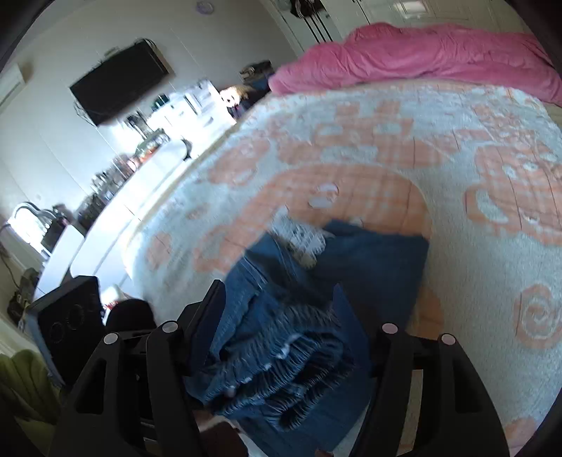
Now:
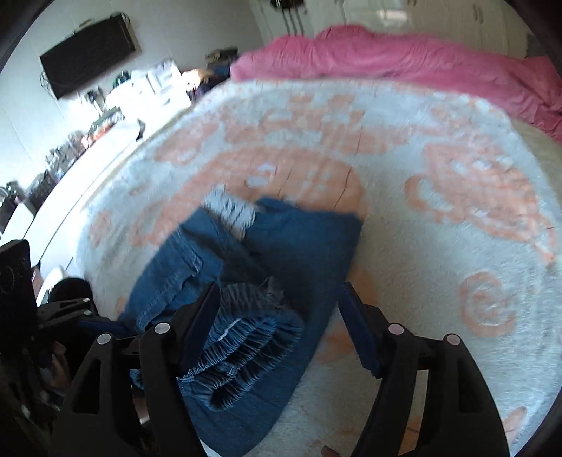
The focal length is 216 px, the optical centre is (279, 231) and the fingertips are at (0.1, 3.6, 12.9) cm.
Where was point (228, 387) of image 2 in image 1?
[295, 407]
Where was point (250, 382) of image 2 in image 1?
[315, 400]
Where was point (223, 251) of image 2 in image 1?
[289, 276]
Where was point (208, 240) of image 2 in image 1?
[274, 265]
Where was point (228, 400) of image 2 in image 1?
[295, 420]
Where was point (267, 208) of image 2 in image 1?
[336, 233]
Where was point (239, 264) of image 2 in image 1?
[304, 287]
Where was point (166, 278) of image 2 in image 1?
[233, 301]
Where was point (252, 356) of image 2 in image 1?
[321, 376]
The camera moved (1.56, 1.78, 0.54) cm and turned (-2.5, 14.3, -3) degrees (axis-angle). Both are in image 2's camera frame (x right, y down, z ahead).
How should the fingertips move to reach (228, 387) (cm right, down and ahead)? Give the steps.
In image 1: (295, 407)
Lens distortion: too large to triangulate
Depth by eye ≈ 11.8 cm
Right of the camera ≈ -3.6 cm
Down from the camera ≈ 10.9 cm
From the fingertips = (right, down, depth) − fingertips = (-3.6, 10.9, 11.8) − (0.1, 3.6, 12.9) = (-3.7, 7.3, -1.1) cm
If I closed now, would that point be between the fingertips? no
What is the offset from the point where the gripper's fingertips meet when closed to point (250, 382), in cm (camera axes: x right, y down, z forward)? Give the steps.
In image 1: (315, 400)
Lens distortion: too large to triangulate
Depth by eye ≈ 12.1 cm
Right of the camera ≈ -2.0 cm
Down from the camera ≈ 10.4 cm
From the fingertips = (right, down, depth) − fingertips = (-2.0, 10.4, 12.1) − (0.1, 3.6, 12.9) = (-2.1, 6.8, -0.8) cm
If I closed now, would that point be between the fingertips? no
